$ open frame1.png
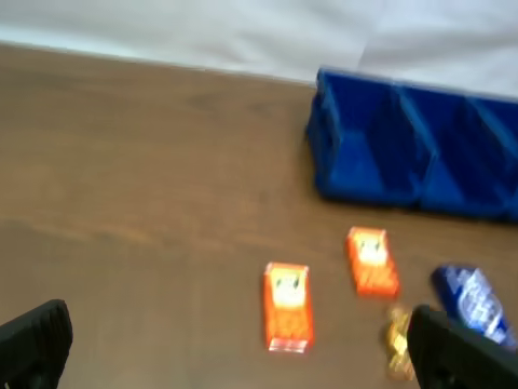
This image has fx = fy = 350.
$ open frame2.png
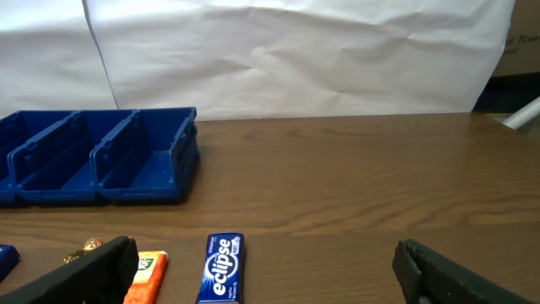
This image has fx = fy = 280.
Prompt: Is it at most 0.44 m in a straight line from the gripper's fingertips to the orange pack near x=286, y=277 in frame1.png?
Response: Yes

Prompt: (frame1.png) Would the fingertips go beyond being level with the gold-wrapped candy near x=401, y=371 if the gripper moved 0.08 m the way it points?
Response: No

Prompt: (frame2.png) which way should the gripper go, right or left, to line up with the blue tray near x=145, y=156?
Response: Left

